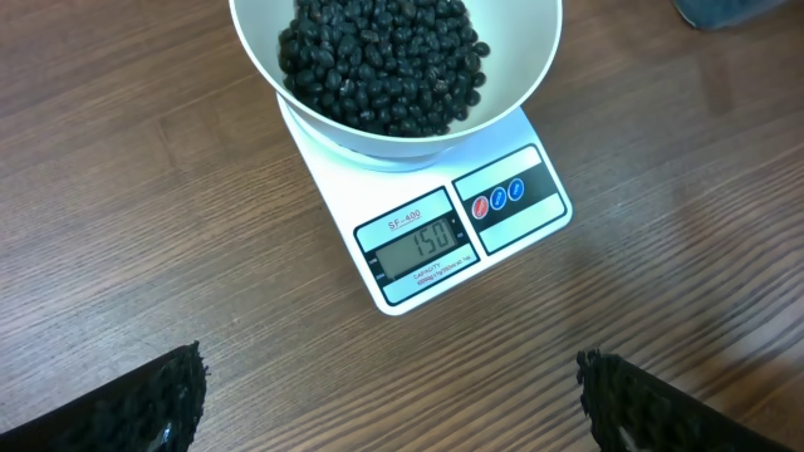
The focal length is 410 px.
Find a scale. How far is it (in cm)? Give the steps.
Location: (436, 214)
Opposite edges: (330, 210), (522, 114)
Size in pixels = √((522 - 330)² + (210 - 114)²) = 215 px
True size ≈ 15.0 cm
Distance = focal length · true size / size in pixels = 410 · 15.0 / 215 = 28.6 cm
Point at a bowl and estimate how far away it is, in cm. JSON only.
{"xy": [518, 24], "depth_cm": 24.3}
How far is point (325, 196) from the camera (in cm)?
26.0
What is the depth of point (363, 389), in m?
0.261
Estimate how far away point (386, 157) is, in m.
0.231
